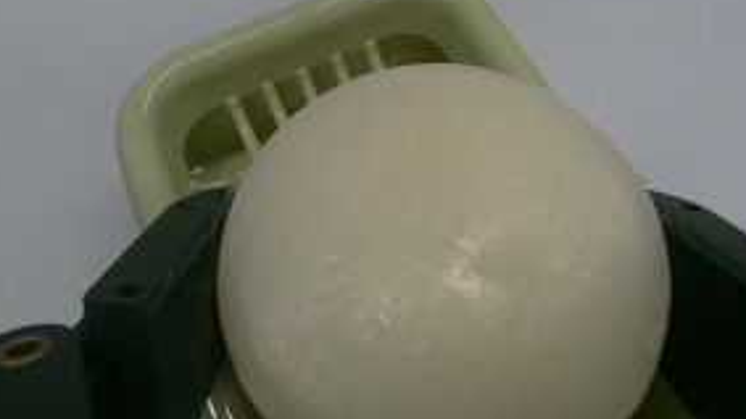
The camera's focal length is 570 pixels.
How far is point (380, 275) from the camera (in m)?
0.069
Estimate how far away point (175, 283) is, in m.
0.070
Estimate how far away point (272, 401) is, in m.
0.069
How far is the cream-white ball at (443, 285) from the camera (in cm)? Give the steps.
Physical size ≈ 5.9 cm
Opposite edges: (220, 285), (668, 285)
Size in pixels = 668 − 220 = 448 px
Distance from the camera = focal length × physical size / size in pixels = 570 × 5.9 / 448 = 7.5 cm
